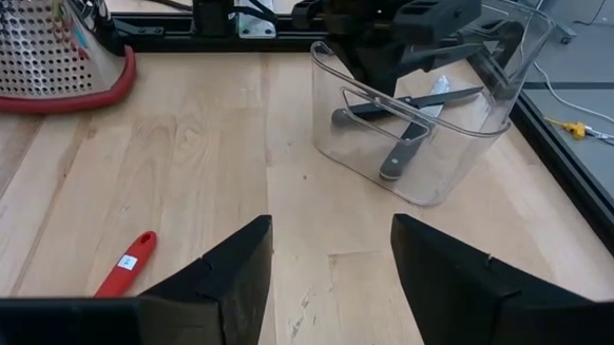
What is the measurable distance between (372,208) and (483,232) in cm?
10.1

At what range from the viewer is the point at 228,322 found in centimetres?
6.2

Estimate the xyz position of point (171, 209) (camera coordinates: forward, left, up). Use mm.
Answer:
(302, 121, -33)

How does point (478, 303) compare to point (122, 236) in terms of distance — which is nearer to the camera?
point (478, 303)

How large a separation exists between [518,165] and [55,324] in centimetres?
42.2

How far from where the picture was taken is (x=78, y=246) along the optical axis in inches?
10.70

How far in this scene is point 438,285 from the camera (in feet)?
0.256

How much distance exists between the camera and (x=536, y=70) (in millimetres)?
2216

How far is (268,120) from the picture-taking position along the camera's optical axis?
0.388 meters

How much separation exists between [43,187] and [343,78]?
11.34 inches

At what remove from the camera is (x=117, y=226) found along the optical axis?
28.7 centimetres

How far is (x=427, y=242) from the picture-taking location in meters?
0.083

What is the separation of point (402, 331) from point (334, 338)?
0.165 feet

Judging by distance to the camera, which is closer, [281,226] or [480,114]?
[281,226]

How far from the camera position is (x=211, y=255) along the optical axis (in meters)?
0.075

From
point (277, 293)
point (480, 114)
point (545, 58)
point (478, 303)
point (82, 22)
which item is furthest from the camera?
point (545, 58)

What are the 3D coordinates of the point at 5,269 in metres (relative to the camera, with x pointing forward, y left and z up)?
(0.255, 0.232, -0.075)
